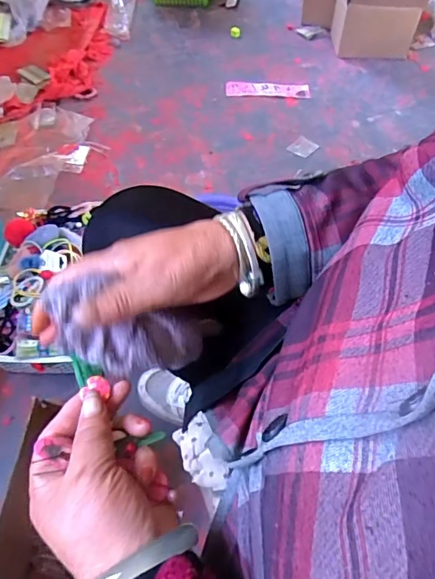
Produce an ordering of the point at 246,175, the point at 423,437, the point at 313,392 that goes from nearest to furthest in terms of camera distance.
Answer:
the point at 423,437 → the point at 313,392 → the point at 246,175

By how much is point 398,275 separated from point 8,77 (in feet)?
4.650

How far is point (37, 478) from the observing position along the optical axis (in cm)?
31.0

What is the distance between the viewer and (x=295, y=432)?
0.215 m

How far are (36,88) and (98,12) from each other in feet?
1.417

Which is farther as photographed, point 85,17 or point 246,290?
point 85,17

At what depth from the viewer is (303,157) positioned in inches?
43.62

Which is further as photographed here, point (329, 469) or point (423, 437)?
point (329, 469)

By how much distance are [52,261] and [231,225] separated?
49.7cm

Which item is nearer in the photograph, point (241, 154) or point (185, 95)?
point (241, 154)

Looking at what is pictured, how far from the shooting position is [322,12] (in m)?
1.397

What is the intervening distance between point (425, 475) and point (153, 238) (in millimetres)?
224

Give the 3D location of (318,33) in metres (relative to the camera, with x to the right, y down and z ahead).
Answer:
(0.333, -0.843, 1.426)

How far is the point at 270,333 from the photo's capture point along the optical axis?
0.418 metres

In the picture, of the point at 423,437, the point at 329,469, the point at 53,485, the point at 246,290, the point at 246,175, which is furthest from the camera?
the point at 246,175

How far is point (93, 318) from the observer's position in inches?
11.98

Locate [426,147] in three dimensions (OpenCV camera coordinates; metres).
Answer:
(0.111, -0.076, 0.231)

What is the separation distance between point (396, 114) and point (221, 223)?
3.694ft

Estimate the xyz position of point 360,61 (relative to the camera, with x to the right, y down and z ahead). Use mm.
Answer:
(449, -714, 1352)

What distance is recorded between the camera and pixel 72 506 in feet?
0.918

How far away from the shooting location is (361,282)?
0.237 meters

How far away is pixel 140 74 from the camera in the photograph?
1308 millimetres

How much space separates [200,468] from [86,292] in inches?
10.83
